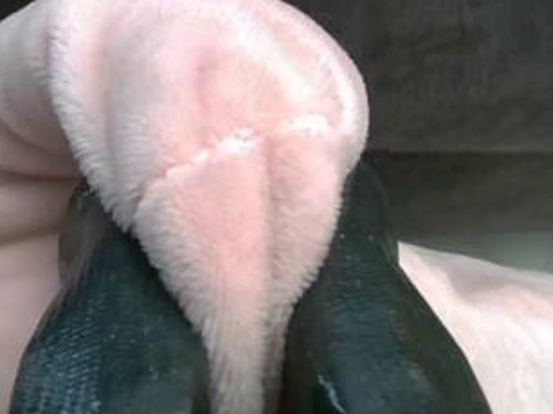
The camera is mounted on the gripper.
1. Tell me: the surface at (145, 116) or the surface at (29, 260), which is nearer the camera?
the surface at (145, 116)
2. Does the camera see the surface at (514, 6) at a greater distance than the surface at (188, 152)? (yes/no)
yes
3. Guess how far the surface at (285, 369) is from the lens.
2.5 inches
